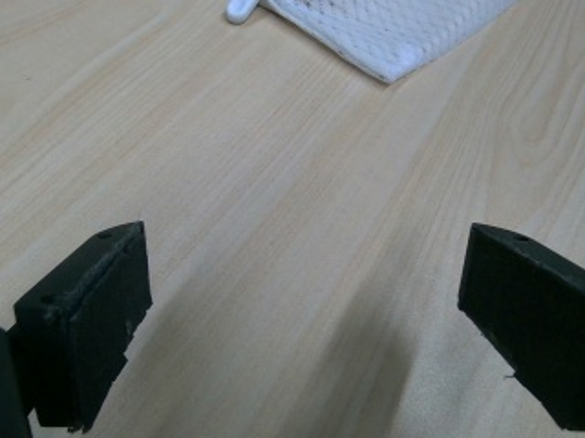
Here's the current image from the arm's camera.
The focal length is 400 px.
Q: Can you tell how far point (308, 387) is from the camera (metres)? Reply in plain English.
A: The estimated depth of point (308, 387) from the camera is 0.107 metres.
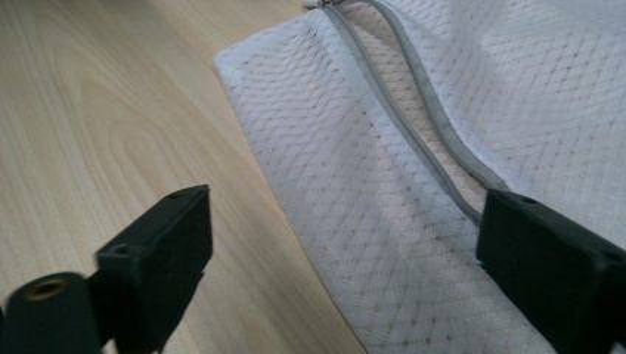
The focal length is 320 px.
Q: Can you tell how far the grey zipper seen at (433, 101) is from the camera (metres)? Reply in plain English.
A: The estimated depth of the grey zipper seen at (433, 101) from the camera is 0.144 metres.
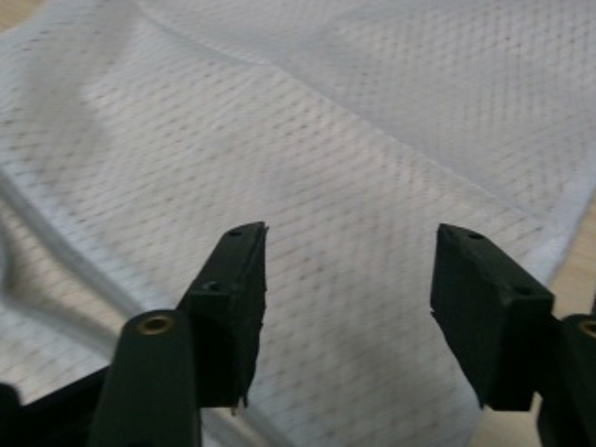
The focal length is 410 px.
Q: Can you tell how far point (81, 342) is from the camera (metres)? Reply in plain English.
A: The estimated depth of point (81, 342) from the camera is 0.142 metres.
